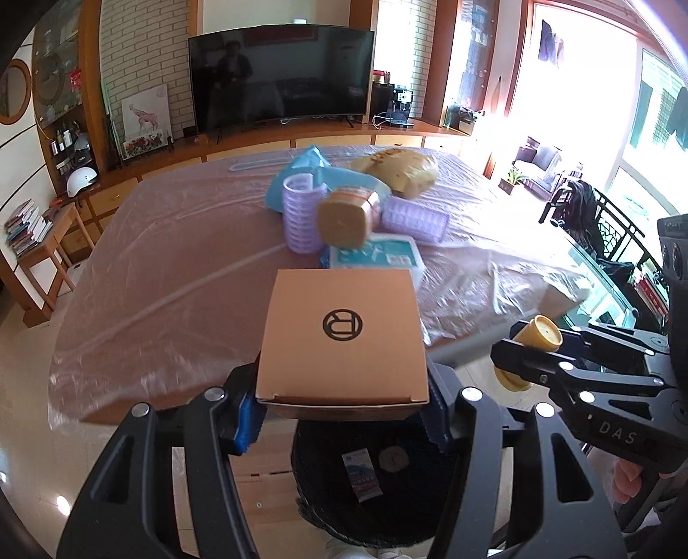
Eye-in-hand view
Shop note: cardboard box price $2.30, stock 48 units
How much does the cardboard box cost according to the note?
It costs $2.30.
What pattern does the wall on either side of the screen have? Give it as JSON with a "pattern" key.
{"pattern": "brick"}
What distance separates the brown cardboard box at column 342, row 336 from the black trash bin at column 387, row 486? Answer in a sentence.
The 3D distance between the brown cardboard box at column 342, row 336 and the black trash bin at column 387, row 486 comes to 439 mm.
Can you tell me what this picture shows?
Black grippers hold a cardboard box in front of a plastic-covered table with assorted items on it, in a bright living room with a large TV.
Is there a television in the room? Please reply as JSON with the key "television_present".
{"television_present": "yes"}
How long would a straight line from the small printed packet at column 362, row 475 to the point at column 172, row 275 be? Reply in plain English.
Straight-line distance, the small printed packet at column 362, row 475 to the point at column 172, row 275: 424 mm.
